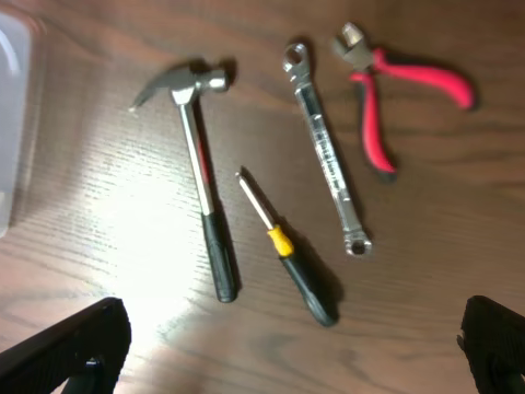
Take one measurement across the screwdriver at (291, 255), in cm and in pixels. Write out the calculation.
Real size ≈ 14.5 cm
Opposite edges: (241, 170), (332, 324)
Size in the image = √((332 - 241)² + (324 - 170)²) = 179 px
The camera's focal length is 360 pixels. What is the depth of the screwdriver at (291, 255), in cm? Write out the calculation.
Depth = focal length · real size / size in the image = 360 · 14.5 / 179 = 29.2 cm
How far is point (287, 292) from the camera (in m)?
0.301
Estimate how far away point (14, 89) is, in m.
0.238
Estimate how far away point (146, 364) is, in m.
0.328
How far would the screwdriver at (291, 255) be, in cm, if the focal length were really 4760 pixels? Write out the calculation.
Depth = focal length · real size / size in the image = 4760 · 14.5 / 179 = 385.6 cm
